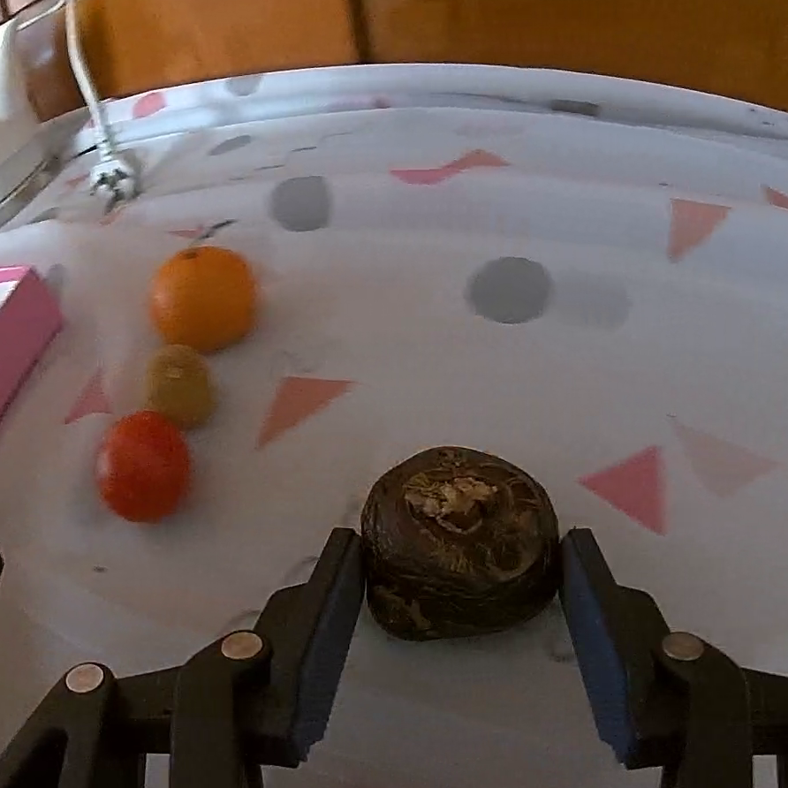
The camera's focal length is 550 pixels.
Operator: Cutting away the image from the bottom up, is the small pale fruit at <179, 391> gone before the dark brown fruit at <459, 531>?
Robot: No
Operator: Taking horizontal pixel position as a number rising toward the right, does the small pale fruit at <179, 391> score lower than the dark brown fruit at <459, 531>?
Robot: Yes
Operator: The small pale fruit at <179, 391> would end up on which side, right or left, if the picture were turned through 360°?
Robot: Left
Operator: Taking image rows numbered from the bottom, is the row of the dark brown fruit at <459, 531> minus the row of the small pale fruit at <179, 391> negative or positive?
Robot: Negative
